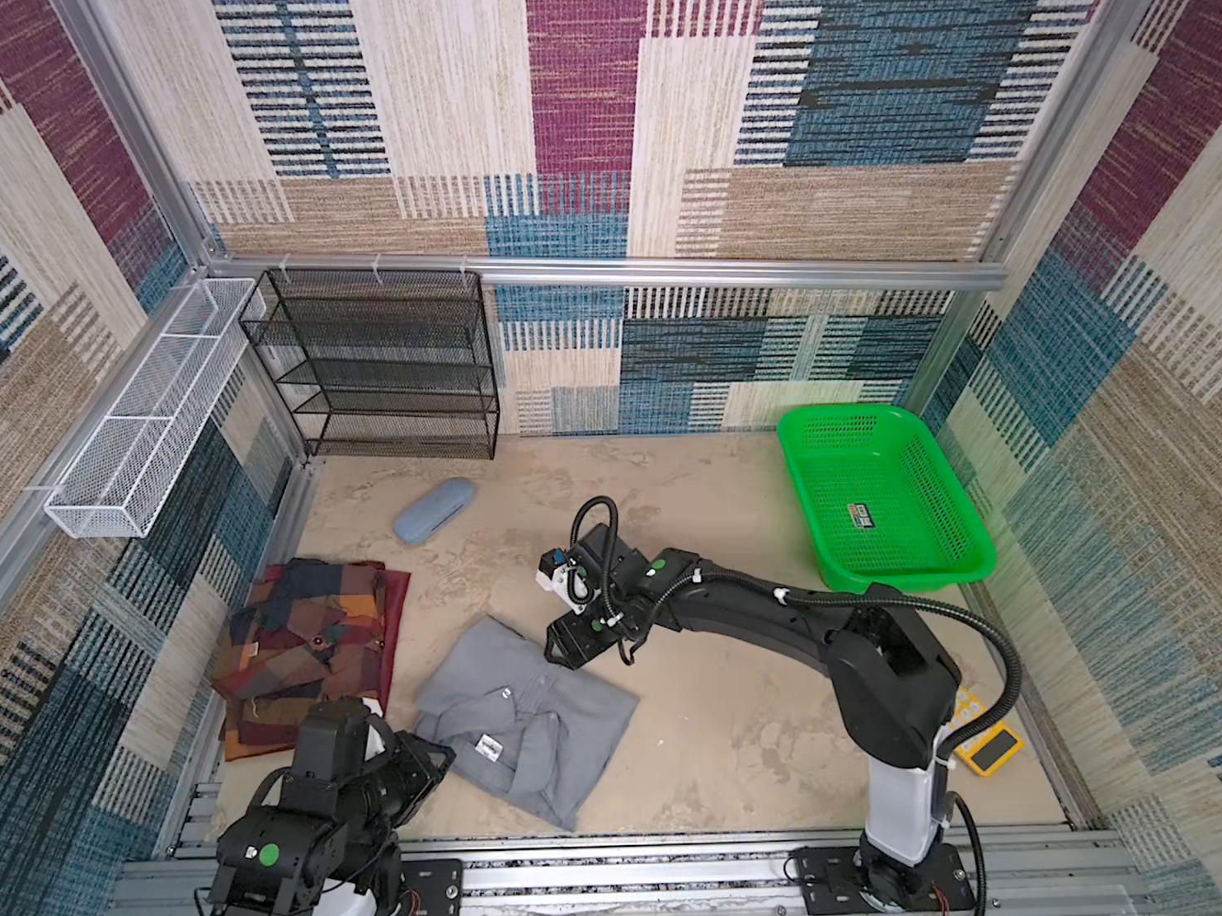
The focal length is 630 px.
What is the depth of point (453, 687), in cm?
88.1
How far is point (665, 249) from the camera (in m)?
0.979
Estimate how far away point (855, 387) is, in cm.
120.2
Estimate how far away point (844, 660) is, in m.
0.484
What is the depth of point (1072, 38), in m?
0.767
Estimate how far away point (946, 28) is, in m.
0.753
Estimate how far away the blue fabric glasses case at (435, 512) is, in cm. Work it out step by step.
Edges: (398, 542), (472, 481)
Real size ≈ 17.6 cm
Size in the image = √((472 - 398)² + (542 - 481)²) = 96 px
Distance = focal length × real size / size in the image = 630 × 17.6 / 96 = 115.5 cm
